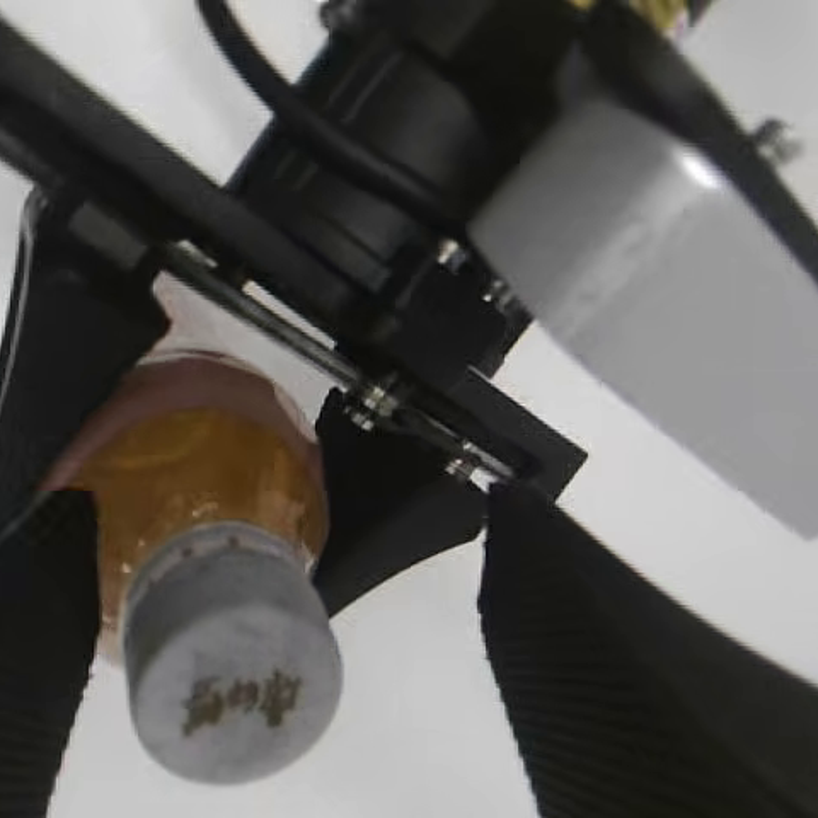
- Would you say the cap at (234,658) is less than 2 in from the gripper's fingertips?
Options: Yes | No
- Yes
